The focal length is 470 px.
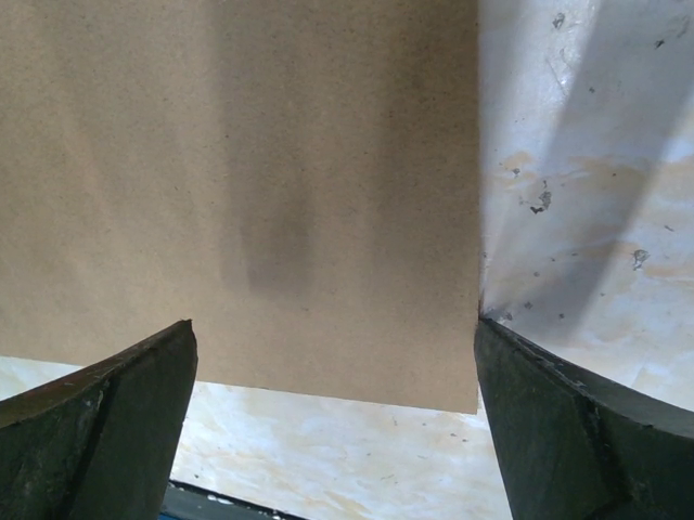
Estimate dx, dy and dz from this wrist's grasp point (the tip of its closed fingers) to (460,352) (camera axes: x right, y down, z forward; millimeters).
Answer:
(42, 10, 8)

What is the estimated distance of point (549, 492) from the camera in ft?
0.311

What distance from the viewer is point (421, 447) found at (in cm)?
20.3

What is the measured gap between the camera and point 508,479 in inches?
4.64

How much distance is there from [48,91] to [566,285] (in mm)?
154

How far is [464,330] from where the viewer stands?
15.0cm

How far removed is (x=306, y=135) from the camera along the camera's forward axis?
0.119 metres

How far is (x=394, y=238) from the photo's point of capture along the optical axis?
133 millimetres

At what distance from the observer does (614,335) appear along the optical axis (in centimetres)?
13.5

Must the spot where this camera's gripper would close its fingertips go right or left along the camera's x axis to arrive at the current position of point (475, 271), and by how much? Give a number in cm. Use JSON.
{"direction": "right", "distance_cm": 4.0}

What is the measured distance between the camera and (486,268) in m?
0.131

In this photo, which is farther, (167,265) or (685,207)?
(167,265)

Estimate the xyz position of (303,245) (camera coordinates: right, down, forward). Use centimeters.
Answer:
(-1.3, -0.4, 14.4)

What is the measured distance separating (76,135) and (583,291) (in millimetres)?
153

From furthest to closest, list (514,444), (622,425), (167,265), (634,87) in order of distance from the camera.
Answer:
(167,265) → (514,444) → (634,87) → (622,425)

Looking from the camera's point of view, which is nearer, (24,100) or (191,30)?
(191,30)

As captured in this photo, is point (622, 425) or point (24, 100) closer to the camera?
point (622, 425)

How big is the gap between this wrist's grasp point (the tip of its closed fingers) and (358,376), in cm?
4.1

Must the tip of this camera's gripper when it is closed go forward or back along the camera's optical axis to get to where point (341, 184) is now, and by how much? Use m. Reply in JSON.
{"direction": "back", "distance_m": 0.023}

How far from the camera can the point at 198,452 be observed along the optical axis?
0.268m

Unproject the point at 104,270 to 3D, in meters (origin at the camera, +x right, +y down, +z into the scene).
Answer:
(-0.092, 0.004, 0.177)

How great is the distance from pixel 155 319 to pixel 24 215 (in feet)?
0.197

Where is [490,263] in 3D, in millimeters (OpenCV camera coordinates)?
(40, 1, 130)

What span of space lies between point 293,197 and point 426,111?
4.5 cm

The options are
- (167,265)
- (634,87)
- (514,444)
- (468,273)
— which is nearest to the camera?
(634,87)

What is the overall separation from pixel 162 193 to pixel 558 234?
0.115 meters

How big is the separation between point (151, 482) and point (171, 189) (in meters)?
0.082
